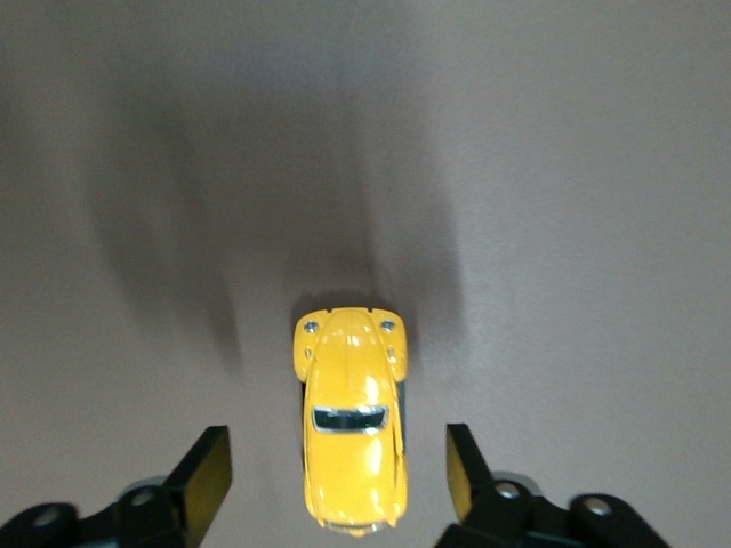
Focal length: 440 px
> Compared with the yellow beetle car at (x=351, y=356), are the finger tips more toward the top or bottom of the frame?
bottom
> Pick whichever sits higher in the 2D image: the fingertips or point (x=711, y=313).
point (x=711, y=313)
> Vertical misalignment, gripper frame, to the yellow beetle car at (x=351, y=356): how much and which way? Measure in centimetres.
3.2 cm up
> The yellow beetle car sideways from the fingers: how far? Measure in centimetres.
0.5 cm right
